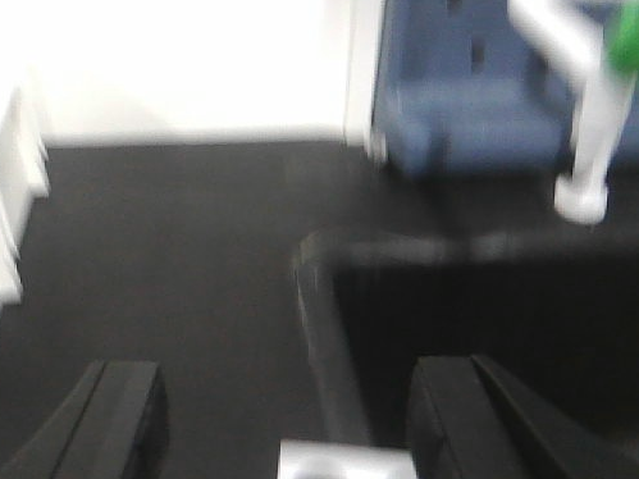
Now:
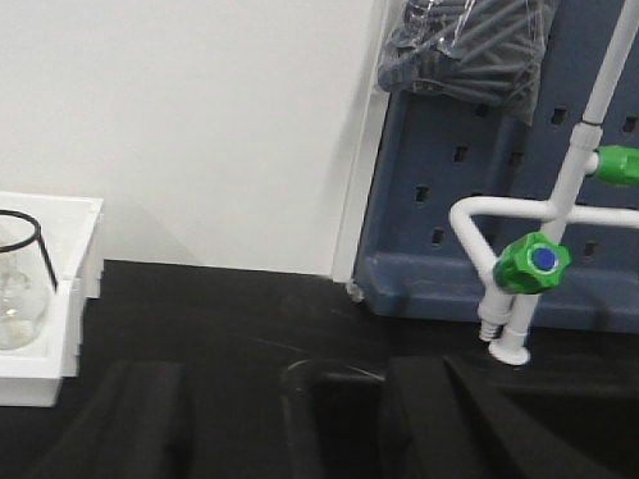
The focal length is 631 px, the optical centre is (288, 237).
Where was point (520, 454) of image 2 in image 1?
on the gripper
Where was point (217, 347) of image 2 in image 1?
[206, 238]
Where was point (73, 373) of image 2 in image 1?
[13, 292]
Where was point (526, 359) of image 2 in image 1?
[606, 208]
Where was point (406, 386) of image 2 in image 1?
on the gripper
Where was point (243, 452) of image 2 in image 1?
[252, 369]
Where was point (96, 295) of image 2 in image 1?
[46, 189]
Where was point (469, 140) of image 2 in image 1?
out of view
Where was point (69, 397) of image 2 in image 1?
[14, 322]
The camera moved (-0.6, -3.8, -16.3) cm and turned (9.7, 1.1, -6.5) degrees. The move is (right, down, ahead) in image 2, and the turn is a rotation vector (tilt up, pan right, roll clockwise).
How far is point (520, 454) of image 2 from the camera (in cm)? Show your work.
Same point in image 1: it moves with the camera, so can't triangulate
Depth by eye ≈ 8.3 cm
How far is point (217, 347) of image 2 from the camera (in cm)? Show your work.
Same point in image 1: (206, 238)
Lens distortion: small
Corrected for the turn = (206, 238) rotated by (-9.7, -1.1, 6.5) degrees = (187, 336)
Parallax in x = 187 - 217 = -30 px
Pixels from centre = 187 - 288 = -101 px
Depth = (focal length · move right - pixels from centre · move ahead) / parallax = (631 · (-0.6) - (-101) · (-16.3)) / (-30) = (-378.6 - 1646.3) / (-30) = -2024.9 / (-30) = 67.5 cm
